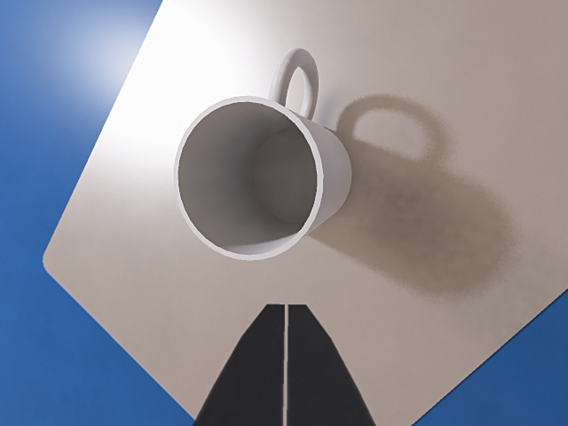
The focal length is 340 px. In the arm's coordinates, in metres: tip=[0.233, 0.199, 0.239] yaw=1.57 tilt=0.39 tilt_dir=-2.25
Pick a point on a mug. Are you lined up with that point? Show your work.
Mug: pixel (261, 169)
Spot straight below the gripper: (352, 229)
Offset right in the image ~ -0.077 m
Offset up in the image ~ 0.047 m
Image right, in the arm's axes = (cos(yaw), sin(yaw)) = (cos(1.57), sin(1.57)) = (0.001, 1.000)
Image up, in the arm's axes = (-sin(yaw), cos(yaw)) = (-1.000, 0.001)
Move = offset right * image right + offset up * image up = -0.077 * (0.001, 1.000) + 0.047 * (-1.000, 0.001) = (-0.047, -0.077) m
Target = tip + move = (0.233, 0.199) + (-0.047, -0.077) = (0.186, 0.122) m
Distance to move = sqrt((-0.047)**2 + (-0.077)**2) = 0.090 m
Lined up (within 0.02 m)? 0.090 >= 0.02, so no
